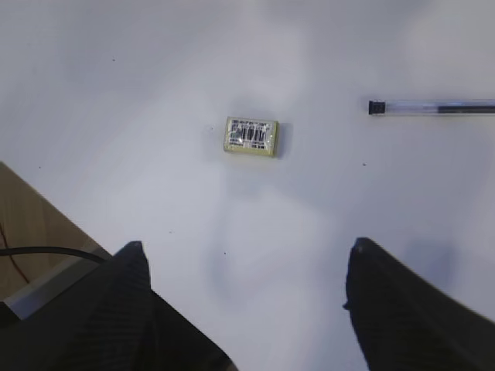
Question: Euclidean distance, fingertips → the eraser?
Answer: Estimated at 11.8 centimeters.

